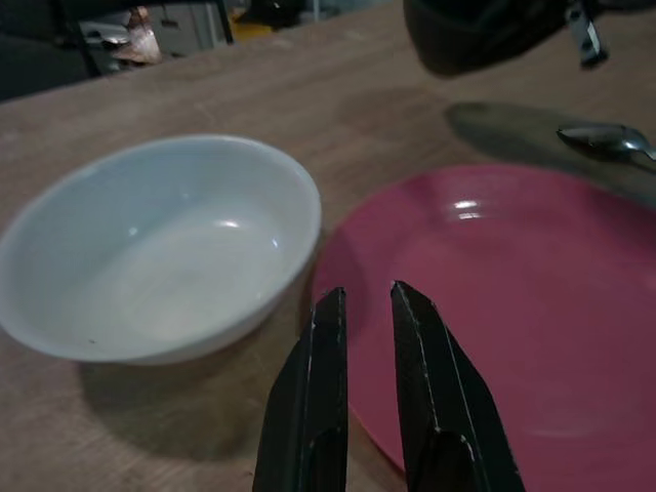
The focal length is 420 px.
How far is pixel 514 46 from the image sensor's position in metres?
0.266

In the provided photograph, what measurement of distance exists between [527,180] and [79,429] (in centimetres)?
27.2

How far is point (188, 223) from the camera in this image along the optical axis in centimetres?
25.4

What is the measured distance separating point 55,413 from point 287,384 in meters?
0.166

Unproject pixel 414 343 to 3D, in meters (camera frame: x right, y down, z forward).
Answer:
(0.016, 0.018, 0.082)

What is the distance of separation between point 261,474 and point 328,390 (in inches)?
0.64

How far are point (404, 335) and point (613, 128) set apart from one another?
30.9 cm

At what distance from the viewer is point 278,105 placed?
1.297 feet

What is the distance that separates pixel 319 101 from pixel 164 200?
0.656 ft

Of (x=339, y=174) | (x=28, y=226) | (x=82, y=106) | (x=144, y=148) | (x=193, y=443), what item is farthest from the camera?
(x=82, y=106)

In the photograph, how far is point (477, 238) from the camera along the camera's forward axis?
0.244 m

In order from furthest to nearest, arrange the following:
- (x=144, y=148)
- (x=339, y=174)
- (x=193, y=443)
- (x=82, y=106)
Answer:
(x=82, y=106) → (x=339, y=174) → (x=144, y=148) → (x=193, y=443)

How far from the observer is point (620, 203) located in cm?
24.5

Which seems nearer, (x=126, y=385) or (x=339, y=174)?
(x=126, y=385)

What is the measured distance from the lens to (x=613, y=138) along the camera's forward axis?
30.3 centimetres

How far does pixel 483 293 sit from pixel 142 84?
1.337 ft

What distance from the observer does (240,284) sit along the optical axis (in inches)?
8.83

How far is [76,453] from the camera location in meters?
0.173

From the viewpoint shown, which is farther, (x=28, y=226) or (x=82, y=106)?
(x=82, y=106)

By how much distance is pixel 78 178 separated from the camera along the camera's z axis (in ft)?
0.751

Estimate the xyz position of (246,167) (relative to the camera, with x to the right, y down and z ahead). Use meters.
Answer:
(-0.050, -0.048, 0.251)

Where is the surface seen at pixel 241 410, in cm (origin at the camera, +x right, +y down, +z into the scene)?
(-3.8, 7.0, 18.2)

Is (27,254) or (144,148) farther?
(144,148)
